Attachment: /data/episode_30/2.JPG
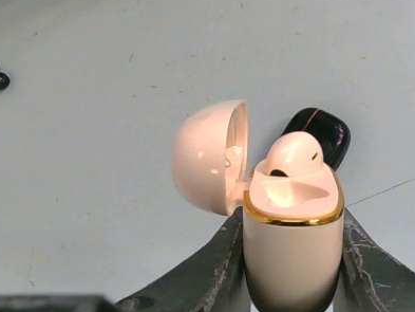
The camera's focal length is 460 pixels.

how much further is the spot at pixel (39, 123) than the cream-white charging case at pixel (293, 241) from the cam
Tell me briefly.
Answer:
by 32.6 centimeters
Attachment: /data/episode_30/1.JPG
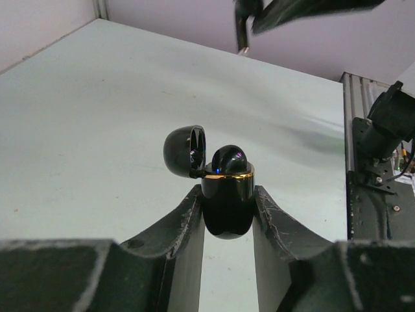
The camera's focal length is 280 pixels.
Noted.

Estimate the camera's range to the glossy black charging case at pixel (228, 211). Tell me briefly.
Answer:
It's roughly 11.1 centimeters from the lens.
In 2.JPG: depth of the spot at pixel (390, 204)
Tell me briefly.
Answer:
It's 28.1 centimeters away.
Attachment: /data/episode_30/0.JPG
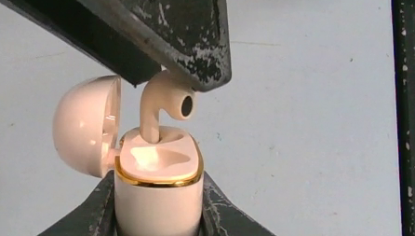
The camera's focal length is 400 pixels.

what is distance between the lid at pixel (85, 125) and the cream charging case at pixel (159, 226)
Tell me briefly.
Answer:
They're about 2.9 centimeters apart.
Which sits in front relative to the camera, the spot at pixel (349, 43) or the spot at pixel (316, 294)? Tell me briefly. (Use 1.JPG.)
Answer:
The spot at pixel (316, 294) is closest.
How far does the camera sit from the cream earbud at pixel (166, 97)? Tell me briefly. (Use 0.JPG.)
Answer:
The camera is 11.9 centimeters from the cream earbud at pixel (166, 97).
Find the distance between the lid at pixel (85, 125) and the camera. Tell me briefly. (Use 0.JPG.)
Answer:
Looks like 9.0 centimeters.
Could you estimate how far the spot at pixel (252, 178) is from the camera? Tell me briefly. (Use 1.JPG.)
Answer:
Approximately 11.6 centimeters.
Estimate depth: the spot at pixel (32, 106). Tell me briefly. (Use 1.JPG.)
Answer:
It's about 54.1 centimeters away.
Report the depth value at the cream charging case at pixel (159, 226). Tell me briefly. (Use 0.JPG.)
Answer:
9.1 centimeters.
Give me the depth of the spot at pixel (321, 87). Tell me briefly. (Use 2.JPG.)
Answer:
It's 32.5 centimeters away.
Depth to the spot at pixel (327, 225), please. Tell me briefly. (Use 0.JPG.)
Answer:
That's 32.8 centimeters.
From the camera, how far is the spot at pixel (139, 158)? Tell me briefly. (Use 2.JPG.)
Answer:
About 36.7 centimeters from the camera.
